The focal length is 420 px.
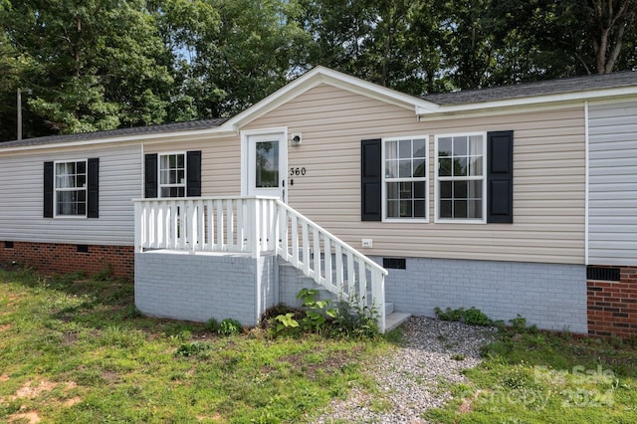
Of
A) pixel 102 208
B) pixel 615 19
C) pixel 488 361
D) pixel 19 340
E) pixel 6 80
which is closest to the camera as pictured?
pixel 488 361

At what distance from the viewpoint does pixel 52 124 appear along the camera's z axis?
18312mm

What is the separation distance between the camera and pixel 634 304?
517 cm

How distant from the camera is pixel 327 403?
3504 millimetres

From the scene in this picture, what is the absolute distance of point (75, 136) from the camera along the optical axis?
32.6 ft

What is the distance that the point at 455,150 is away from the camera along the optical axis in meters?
6.17

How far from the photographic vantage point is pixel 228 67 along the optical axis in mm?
20672

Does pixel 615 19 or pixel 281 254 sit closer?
pixel 281 254

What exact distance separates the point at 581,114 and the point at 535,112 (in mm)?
529

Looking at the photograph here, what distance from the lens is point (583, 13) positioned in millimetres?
14344

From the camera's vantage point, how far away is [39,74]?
17172mm

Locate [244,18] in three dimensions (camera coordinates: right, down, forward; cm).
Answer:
(-371, -969, 2120)

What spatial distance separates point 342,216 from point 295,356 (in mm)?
2857

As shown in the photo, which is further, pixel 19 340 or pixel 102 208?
pixel 102 208

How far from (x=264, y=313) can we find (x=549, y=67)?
1614cm

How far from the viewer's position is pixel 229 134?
776 cm

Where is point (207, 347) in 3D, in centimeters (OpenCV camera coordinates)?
(-124, 152, 474)

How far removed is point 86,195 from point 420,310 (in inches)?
291

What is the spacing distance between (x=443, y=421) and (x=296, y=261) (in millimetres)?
2909

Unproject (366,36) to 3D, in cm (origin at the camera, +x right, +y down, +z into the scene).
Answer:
(217, -789, 1903)

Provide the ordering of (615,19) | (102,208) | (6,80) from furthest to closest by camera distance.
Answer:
(6,80)
(615,19)
(102,208)

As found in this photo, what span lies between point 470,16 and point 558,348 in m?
16.0

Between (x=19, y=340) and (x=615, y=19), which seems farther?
(x=615, y=19)
